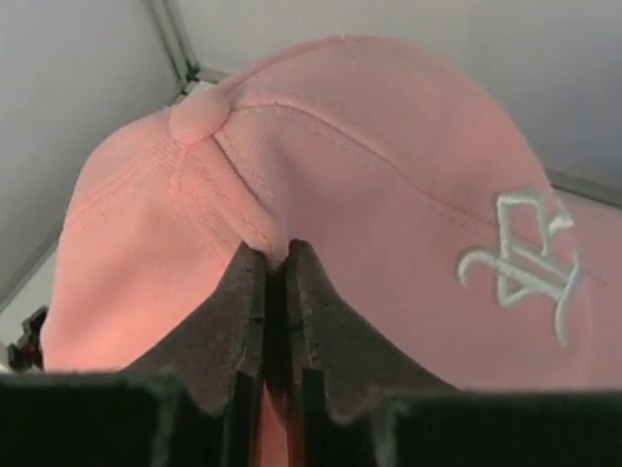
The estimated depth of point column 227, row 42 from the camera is 0.870 m.
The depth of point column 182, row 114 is 0.146 m.
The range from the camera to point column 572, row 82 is 0.645 m.
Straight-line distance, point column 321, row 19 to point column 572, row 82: 0.286 m.
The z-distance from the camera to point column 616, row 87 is 0.626 m.
